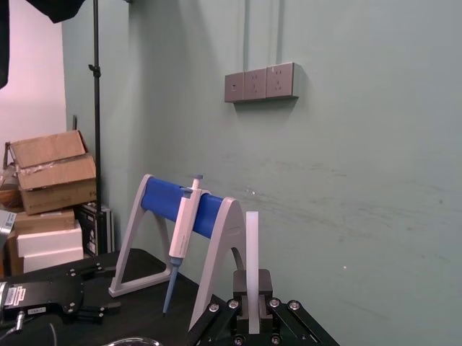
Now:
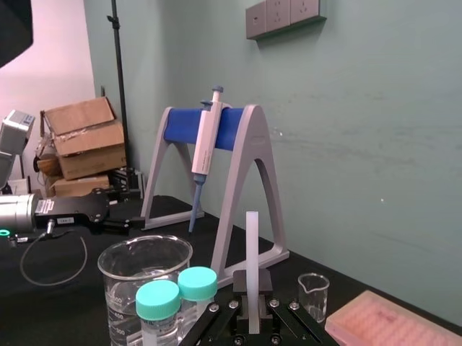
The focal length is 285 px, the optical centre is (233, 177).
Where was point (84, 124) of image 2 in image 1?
[53, 157]
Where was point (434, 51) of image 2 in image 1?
[389, 143]
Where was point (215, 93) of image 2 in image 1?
[195, 180]
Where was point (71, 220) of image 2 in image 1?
[43, 310]
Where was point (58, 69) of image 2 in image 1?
[28, 95]
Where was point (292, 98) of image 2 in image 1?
[265, 162]
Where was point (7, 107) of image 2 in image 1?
out of view
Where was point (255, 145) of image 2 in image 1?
[232, 236]
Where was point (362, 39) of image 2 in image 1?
[329, 121]
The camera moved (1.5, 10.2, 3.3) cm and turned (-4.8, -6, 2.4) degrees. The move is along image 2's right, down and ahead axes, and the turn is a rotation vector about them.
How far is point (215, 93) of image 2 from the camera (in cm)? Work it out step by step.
Match in image 1: (195, 180)
Lens distortion: small
Without the rotation = (195, 180) rotated by (4.8, 6, -2.4) degrees = (225, 157)
Parallax in y = 157 - 93 = 64 px
Pixels from centre = 157 - 177 = -20 px
Depth = (focal length × move down - pixels from centre × move ahead) / parallax = (285 × 10.2 - (-20) × 3.3) / 64 = (2907 - (-66)) / 64 = 2973 / 64 = 46.5 cm
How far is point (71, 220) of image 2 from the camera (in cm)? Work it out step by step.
Match in image 1: (43, 310)
Lens distortion: small
Without the rotation = (43, 310) rotated by (4.8, 6, -2.4) degrees = (94, 282)
Parallax in y = 282 - 220 = 62 px
Pixels from centre = 282 - 177 = 105 px
Depth = (focal length × move down - pixels from centre × move ahead) / parallax = (285 × 10.2 - 105 × 3.3) / 62 = (2907 - 346.5) / 62 = 2560.5 / 62 = 41.3 cm
